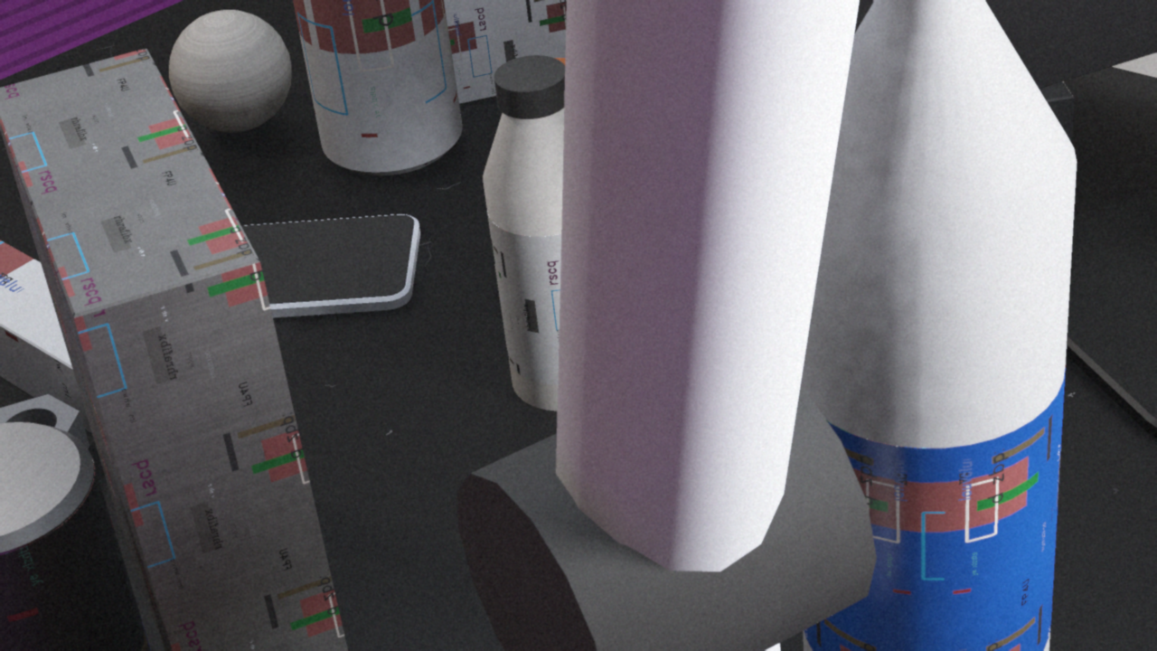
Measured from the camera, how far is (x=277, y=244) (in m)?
1.04

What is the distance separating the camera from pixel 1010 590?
0.68m

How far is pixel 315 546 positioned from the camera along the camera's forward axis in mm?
725

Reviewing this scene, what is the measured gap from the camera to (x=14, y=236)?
1.08 metres

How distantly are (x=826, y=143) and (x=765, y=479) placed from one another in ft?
0.36

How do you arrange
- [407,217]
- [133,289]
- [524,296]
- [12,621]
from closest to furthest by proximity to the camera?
[133,289]
[12,621]
[524,296]
[407,217]

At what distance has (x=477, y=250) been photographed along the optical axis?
103.0 centimetres

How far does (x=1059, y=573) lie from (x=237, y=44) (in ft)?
1.76

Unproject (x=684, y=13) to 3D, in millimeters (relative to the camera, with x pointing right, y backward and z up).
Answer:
(21, -410, 62)

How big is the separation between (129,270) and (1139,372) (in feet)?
1.48

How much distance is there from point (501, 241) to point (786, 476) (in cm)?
34.0

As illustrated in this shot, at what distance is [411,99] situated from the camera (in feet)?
3.50

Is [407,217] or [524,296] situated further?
[407,217]

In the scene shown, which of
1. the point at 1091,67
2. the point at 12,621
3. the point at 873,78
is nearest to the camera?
the point at 873,78

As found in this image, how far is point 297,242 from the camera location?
1.04m

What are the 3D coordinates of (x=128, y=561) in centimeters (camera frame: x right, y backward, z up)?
(-18.9, -86.7, -9.9)

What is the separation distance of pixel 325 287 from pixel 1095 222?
0.37 m

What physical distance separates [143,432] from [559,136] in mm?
251

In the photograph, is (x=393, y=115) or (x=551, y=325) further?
(x=393, y=115)

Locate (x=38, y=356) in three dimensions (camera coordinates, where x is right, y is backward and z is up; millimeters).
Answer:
(-245, -937, -14)

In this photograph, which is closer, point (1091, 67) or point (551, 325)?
point (1091, 67)

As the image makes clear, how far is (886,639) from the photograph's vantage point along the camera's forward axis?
27.32 inches

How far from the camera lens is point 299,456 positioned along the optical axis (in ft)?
2.30
